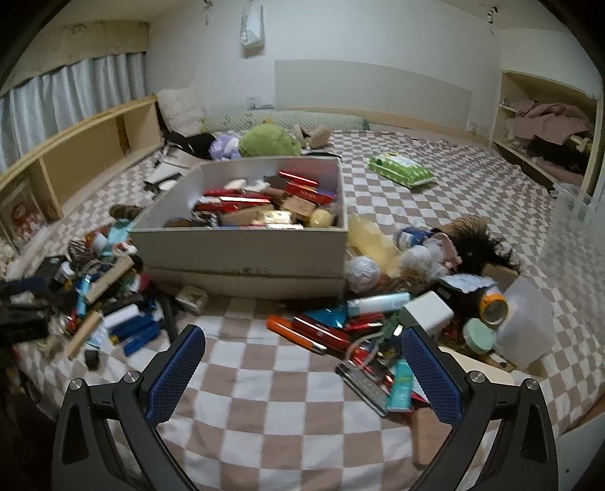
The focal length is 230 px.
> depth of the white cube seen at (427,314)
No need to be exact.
Approx. 231 mm
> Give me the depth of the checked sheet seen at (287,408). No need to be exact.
Approx. 205 mm
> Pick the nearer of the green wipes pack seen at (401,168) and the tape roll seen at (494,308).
The tape roll
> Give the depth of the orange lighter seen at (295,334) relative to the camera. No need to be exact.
Approx. 271 mm
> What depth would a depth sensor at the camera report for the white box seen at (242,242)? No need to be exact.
Approx. 260 mm
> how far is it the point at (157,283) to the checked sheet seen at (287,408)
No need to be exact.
Approx. 276 mm
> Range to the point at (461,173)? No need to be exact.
Approx. 691 mm
